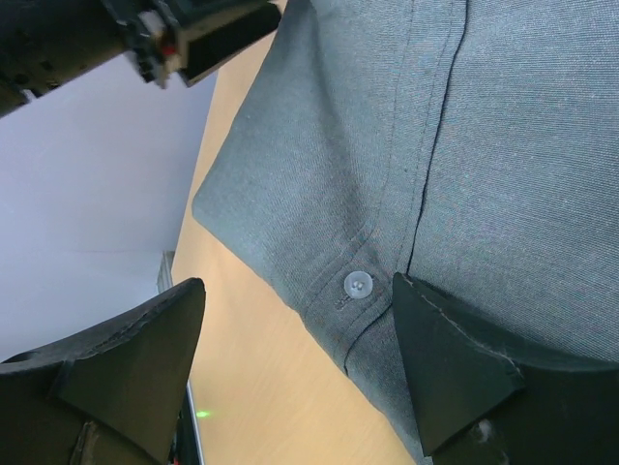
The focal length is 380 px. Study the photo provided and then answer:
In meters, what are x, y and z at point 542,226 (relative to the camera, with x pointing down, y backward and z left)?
(-0.003, -0.106, -0.065)

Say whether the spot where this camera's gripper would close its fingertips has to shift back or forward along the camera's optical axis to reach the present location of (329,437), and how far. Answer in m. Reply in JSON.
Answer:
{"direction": "forward", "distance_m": 0.039}

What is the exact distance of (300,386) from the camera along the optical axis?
0.22 m

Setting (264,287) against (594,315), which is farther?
(264,287)

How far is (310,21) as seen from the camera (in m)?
0.19

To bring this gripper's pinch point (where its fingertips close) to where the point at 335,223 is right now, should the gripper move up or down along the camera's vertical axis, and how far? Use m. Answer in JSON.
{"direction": "up", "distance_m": 0.025}

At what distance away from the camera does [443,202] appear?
133 millimetres

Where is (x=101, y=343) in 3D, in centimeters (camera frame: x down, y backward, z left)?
(2.4, -8.3, 4.6)

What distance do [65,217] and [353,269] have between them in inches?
20.81

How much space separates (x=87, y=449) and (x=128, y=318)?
34 mm

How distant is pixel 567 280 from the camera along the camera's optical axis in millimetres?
100

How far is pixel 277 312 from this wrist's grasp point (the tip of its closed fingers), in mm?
108

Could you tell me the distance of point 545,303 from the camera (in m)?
0.10

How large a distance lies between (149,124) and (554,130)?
0.50 metres

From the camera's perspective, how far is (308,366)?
213 millimetres

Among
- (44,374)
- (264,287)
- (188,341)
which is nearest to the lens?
(44,374)

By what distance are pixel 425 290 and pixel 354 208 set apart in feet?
0.19

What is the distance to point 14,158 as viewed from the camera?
0.47 m

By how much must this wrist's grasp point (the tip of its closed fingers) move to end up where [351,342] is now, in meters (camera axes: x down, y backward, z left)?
(0.024, -0.007, -0.022)

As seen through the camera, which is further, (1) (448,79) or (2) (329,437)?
(2) (329,437)

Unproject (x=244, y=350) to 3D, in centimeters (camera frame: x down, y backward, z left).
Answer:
(8.8, -29.4, 5.2)

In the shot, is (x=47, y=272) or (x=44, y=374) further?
(x=47, y=272)

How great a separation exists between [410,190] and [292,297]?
0.240 ft

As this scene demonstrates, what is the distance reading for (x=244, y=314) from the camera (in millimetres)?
301

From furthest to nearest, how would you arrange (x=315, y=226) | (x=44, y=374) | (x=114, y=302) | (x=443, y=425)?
(x=114, y=302) → (x=315, y=226) → (x=443, y=425) → (x=44, y=374)

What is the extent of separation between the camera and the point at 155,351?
0.10 meters

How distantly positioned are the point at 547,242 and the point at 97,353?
114mm
